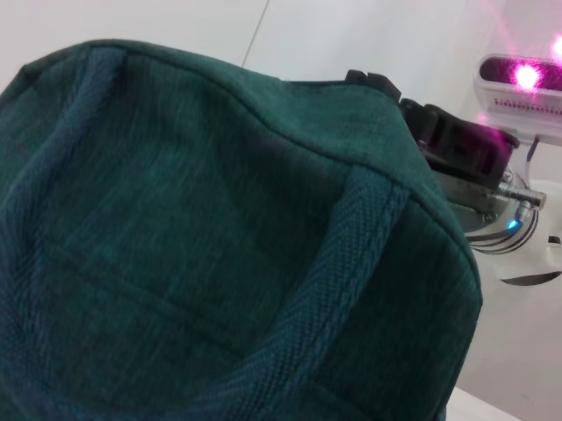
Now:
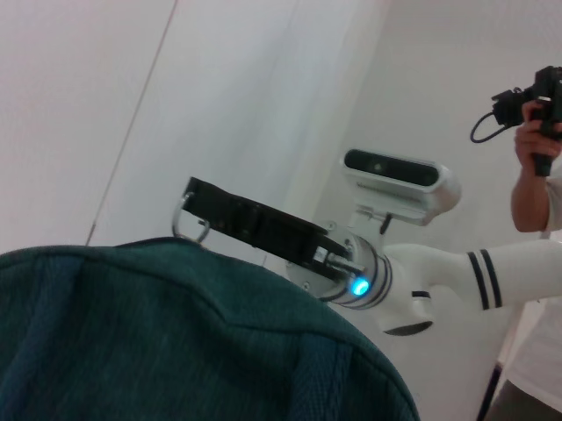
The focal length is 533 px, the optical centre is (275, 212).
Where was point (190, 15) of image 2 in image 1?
out of view
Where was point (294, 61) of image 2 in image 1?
[415, 19]
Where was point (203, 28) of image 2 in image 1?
out of view
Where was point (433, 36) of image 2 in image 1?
out of view
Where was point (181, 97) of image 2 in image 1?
[294, 44]
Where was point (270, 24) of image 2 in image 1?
out of view
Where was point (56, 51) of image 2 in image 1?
out of view
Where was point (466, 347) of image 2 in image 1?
out of view
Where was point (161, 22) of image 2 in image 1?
out of view
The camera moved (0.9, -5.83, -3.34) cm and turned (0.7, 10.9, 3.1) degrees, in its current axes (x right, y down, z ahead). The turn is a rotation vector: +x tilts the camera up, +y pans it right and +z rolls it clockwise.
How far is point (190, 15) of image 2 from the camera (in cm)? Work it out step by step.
In image 1: out of view, so can't triangulate
Estimated depth ≈ 74.8 cm
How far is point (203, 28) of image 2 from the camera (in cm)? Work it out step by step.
In image 1: out of view, so can't triangulate
Estimated depth ≈ 78.4 cm
